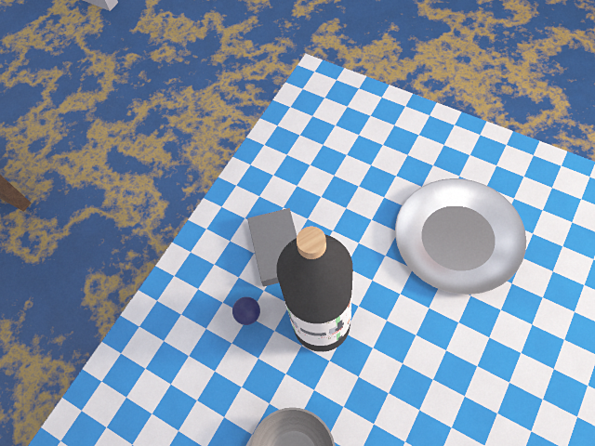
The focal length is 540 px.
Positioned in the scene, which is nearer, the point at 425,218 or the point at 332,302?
the point at 332,302

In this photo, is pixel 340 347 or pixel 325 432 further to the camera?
pixel 340 347

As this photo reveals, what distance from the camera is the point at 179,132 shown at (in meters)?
1.937

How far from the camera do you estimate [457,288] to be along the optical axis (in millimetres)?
815

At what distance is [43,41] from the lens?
2192 mm

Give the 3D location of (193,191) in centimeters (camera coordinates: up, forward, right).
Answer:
(10.6, 182.2, -35.2)

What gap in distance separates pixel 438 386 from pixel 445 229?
24.9cm

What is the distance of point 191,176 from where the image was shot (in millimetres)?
1851

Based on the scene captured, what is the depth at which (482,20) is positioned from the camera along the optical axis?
2.064 m

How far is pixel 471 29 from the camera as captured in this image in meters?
2.050

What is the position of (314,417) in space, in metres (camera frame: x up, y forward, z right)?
(-0.264, 0.729, 0.023)

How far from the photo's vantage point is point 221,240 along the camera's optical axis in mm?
899

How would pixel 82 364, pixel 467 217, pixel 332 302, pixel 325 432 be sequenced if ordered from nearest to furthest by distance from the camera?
pixel 332 302 → pixel 325 432 → pixel 467 217 → pixel 82 364

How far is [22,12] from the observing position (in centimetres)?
227.7

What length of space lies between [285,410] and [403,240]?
0.320m

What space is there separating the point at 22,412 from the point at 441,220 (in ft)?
4.376

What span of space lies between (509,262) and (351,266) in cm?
34.4
